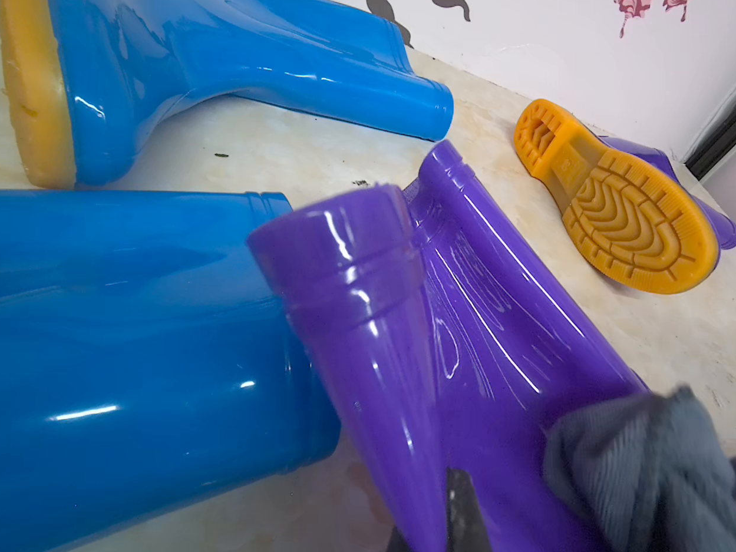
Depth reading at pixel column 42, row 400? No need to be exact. 5 inches
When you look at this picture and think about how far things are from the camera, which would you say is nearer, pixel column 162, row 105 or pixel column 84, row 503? pixel column 84, row 503
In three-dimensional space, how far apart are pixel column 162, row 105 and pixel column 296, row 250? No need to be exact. 7 inches
